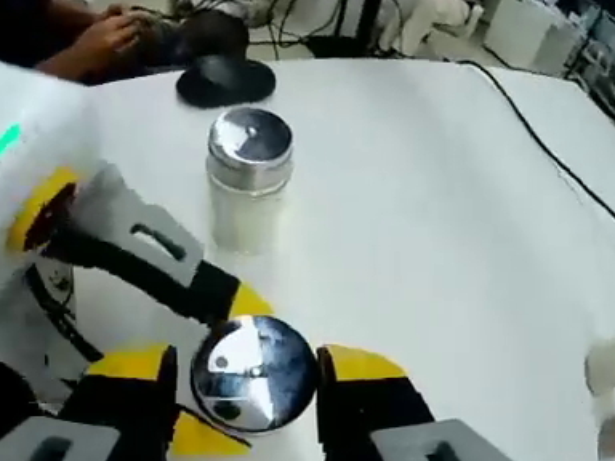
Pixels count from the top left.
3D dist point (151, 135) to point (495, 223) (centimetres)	33.5
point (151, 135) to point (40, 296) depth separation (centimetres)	17.5
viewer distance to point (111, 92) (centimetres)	28.8
